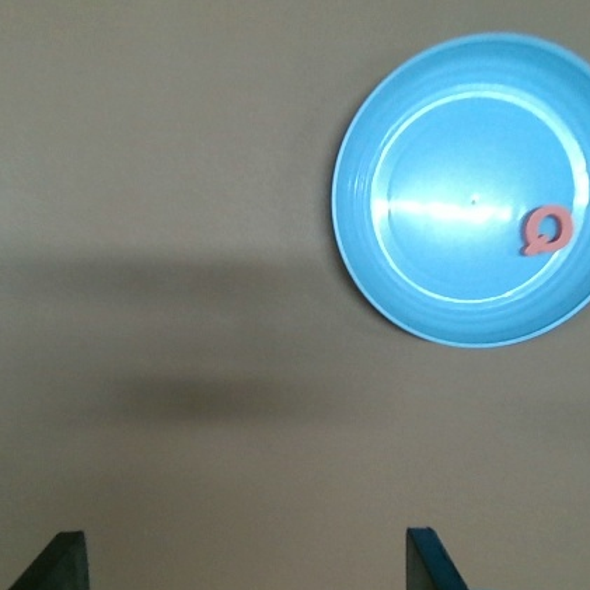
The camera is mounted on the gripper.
Gripper needs to face the blue plate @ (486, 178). What's the shift across and up/down? Report lengths in centimetres. A rough figure will do. Format: JSON Count right and up as positive.
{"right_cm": 15, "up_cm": 14}
How far should I advance the hand so its fingertips are level with the blue plate? Report lengths in centimetres. A rough figure will do. Format: JSON
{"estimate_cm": 22}
